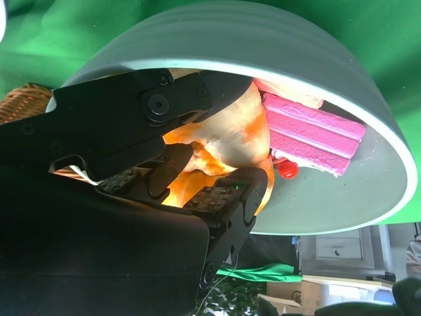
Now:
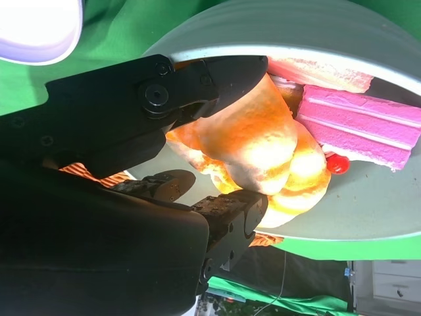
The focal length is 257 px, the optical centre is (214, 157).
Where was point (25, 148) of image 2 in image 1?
on the gripper
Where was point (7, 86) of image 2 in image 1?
out of view
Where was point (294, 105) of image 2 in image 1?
hidden
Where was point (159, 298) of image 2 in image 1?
on the gripper
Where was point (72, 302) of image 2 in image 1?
on the gripper
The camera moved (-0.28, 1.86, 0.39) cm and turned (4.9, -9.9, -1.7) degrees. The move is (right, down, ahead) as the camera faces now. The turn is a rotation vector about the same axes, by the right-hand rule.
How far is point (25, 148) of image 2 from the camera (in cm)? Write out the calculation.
Match in image 1: it moves with the camera, so can't triangulate
Estimated depth: about 6.0 cm
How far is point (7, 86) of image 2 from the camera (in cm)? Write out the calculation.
Match in image 1: out of view, so can't triangulate
Estimated depth: about 29.9 cm
